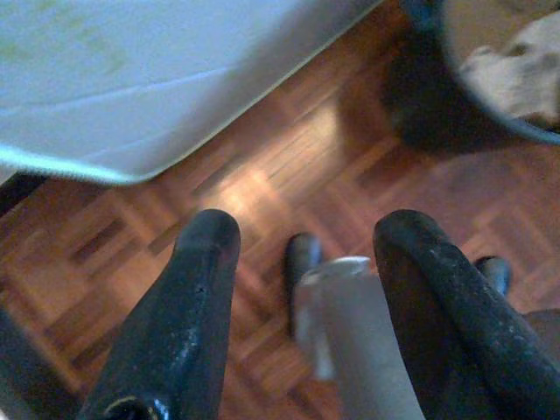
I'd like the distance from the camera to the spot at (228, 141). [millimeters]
625 mm
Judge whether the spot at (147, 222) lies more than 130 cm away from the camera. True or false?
false
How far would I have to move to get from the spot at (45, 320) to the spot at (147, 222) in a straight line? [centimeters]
24.6 cm
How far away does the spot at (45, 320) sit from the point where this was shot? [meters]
0.613 m
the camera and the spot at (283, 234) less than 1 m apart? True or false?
true
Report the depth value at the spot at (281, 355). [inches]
24.6 in
